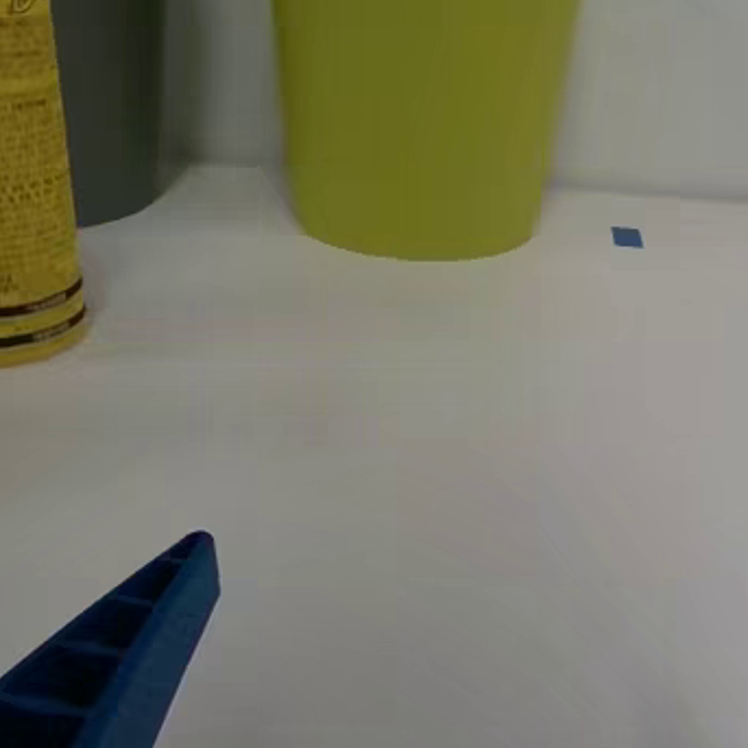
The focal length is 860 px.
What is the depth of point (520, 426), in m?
0.346
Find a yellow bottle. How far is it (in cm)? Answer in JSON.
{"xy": [25, 166], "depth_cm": 32.7}
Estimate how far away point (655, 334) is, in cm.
43.6
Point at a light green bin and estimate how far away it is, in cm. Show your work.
Location: (426, 35)
Endpoints: (273, 25), (572, 43)
Apparent size = sqrt((572 - 273)**2 + (43 - 25)**2) = 300 px
Physical size ~ 17.0 cm
Distance from the camera = focal length * physical size / apparent size = 860 * 17.0 / 300 = 48.7 cm
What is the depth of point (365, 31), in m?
0.445
